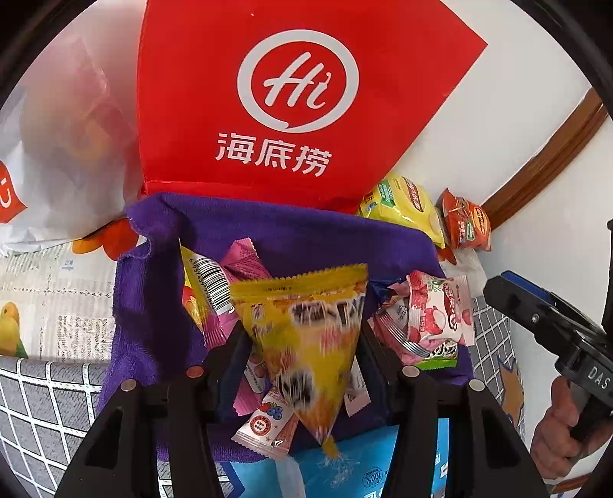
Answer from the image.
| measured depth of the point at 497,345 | 30.3 cm |
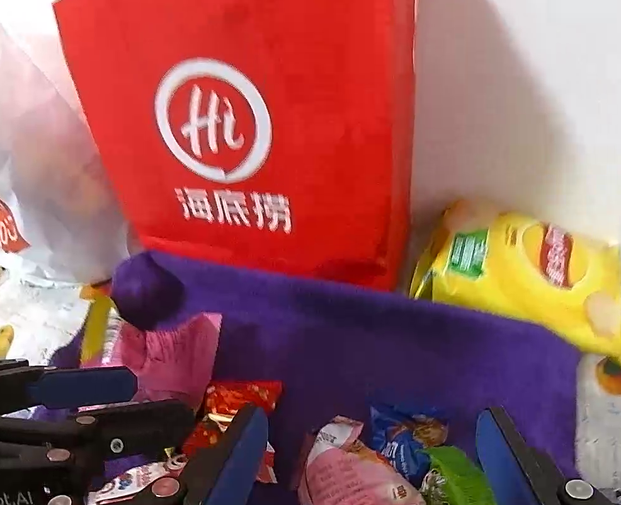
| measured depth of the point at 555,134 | 25.1 cm |
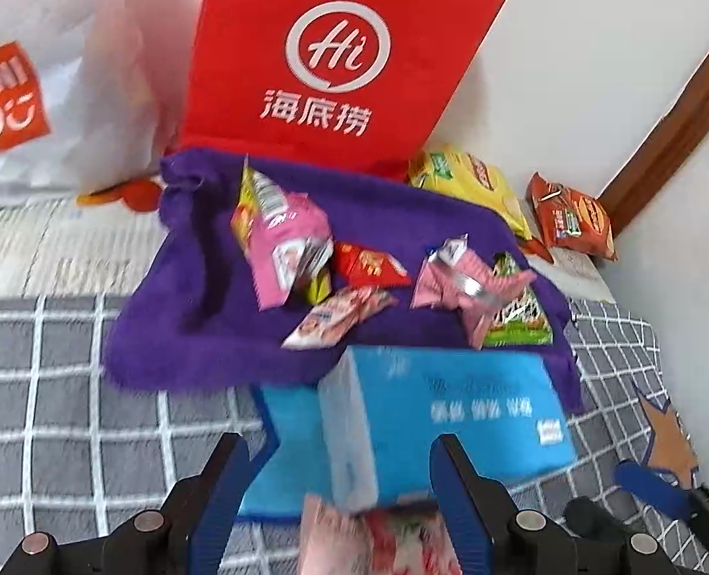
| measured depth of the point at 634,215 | 61.1 cm |
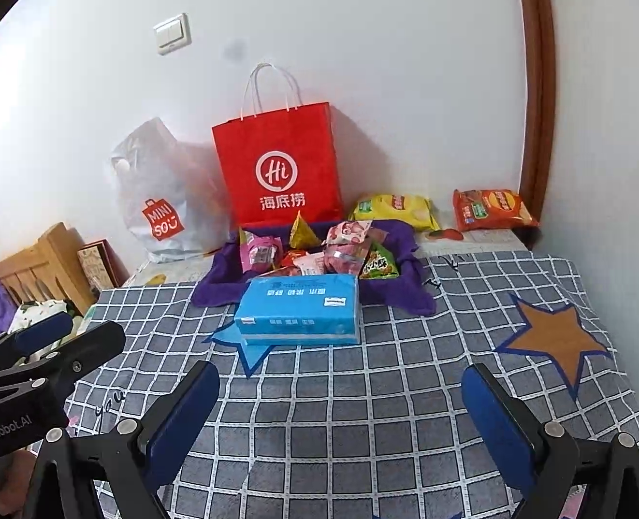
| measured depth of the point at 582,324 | 30.8 cm |
